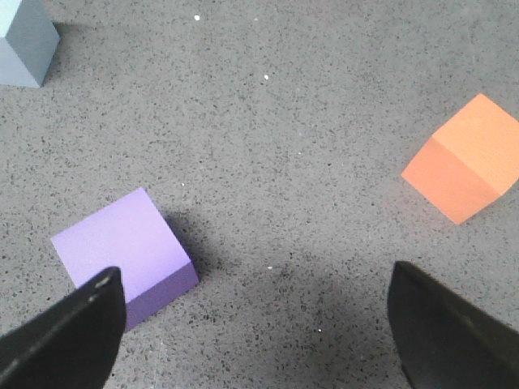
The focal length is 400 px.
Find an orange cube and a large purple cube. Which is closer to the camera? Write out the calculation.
Orange cube: pixel (465, 166), depth ≈ 27.4 cm
Large purple cube: pixel (126, 235), depth ≈ 24.1 cm
Compare the depths: 24.1 < 27.4
Answer: large purple cube
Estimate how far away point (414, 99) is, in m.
0.370
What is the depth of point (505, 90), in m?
0.379
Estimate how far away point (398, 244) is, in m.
0.309
